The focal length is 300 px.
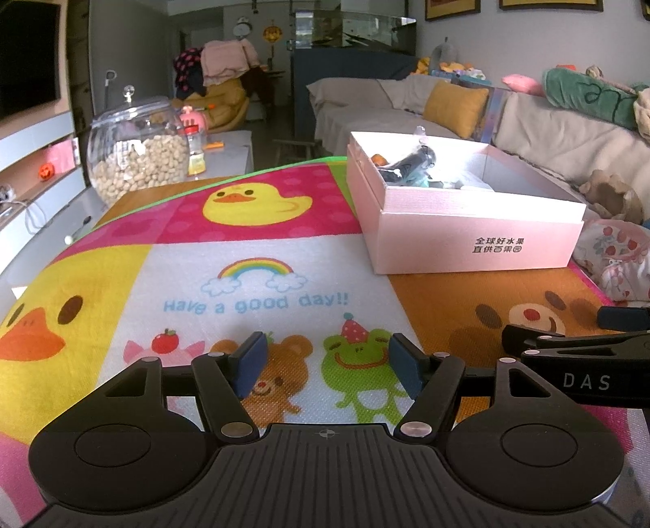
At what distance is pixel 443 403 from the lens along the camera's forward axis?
2.71 inches

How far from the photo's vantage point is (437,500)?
0.124ft

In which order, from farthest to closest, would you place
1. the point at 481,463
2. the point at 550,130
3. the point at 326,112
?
the point at 326,112 > the point at 550,130 > the point at 481,463

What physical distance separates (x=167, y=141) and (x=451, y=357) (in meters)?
0.732

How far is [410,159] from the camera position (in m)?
0.312

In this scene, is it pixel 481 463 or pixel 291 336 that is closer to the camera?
pixel 481 463

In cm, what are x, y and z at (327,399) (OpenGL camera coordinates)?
(0.1, -6.5, -13.9)

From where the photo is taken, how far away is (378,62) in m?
1.890

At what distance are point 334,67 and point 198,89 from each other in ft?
3.679

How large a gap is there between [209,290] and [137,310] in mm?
56

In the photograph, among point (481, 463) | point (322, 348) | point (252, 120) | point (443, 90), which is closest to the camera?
point (481, 463)

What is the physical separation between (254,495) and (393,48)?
2.805 metres

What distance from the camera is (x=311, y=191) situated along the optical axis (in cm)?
35.5

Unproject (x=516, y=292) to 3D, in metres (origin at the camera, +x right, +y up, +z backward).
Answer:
(0.148, -0.019, -0.202)

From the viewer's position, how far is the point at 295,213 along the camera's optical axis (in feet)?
1.001

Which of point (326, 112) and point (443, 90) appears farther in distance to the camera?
point (326, 112)

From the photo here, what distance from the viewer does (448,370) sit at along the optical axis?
0.086m

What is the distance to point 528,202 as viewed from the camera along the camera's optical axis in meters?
0.189

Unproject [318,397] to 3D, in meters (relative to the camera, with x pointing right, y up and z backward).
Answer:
(-0.004, -0.064, -0.140)

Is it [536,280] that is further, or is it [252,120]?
[252,120]

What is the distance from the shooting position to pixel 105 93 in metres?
2.248

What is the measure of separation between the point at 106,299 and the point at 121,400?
0.168 m

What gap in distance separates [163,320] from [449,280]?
203mm
